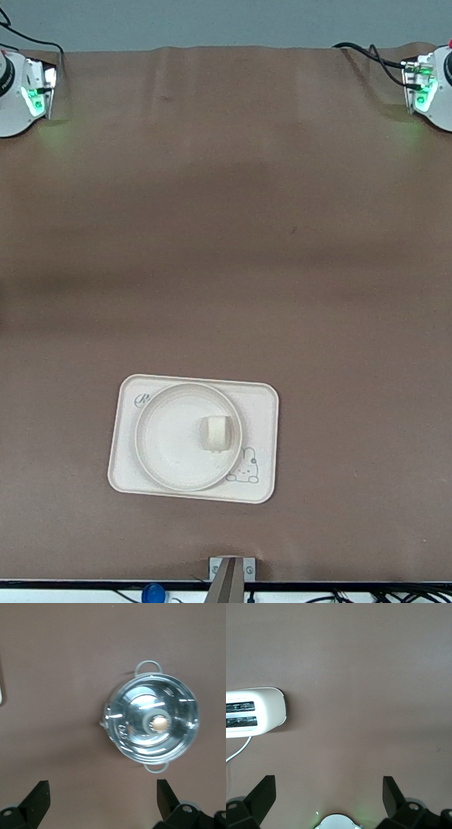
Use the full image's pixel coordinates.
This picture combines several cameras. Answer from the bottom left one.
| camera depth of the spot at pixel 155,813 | 64.3 centimetres |
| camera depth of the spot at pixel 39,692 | 58.0 centimetres |
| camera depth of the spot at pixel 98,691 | 58.5 centimetres |
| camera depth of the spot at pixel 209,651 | 57.7 centimetres |
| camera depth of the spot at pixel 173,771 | 62.7 centimetres |
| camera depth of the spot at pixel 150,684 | 50.4 centimetres |
